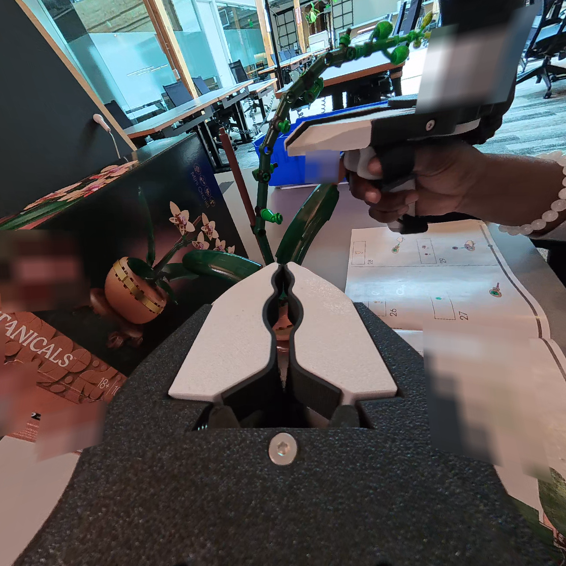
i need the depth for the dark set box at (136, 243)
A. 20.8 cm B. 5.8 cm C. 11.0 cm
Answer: A.
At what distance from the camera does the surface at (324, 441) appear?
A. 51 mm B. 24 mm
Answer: A.
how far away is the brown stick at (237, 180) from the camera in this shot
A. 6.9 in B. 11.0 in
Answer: A.
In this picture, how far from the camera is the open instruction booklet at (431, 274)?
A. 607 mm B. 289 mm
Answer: B.
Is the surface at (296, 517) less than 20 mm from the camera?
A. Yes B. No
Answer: B.
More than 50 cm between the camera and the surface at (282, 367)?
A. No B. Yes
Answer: A.
